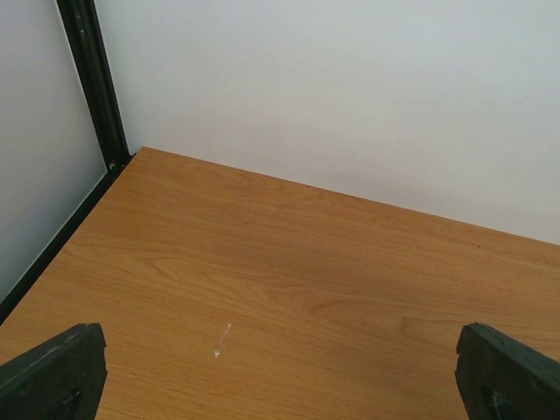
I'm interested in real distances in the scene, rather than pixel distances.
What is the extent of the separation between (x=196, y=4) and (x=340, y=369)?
0.432 m

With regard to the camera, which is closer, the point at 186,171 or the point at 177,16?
the point at 177,16

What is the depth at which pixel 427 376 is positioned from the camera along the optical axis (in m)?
0.403

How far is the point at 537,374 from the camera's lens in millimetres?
67

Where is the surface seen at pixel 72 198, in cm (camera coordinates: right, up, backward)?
(-30.2, 1.7, -55.0)

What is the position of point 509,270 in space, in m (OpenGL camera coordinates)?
(0.315, -0.083, -0.518)

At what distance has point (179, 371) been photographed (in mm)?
377

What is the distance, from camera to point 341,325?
17.01 inches

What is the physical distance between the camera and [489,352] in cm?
8.0

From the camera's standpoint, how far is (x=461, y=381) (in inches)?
3.69

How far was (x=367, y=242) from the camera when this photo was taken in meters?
0.523

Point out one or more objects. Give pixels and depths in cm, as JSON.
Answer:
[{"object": "back wall", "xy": [360, 92], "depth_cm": 46.2}]

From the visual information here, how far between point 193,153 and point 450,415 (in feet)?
1.564

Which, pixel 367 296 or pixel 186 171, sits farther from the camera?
pixel 186 171

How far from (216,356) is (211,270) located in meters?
0.106

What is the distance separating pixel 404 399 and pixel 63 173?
1.660 ft

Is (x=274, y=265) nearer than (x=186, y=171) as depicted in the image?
Yes

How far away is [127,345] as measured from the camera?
38.8 cm
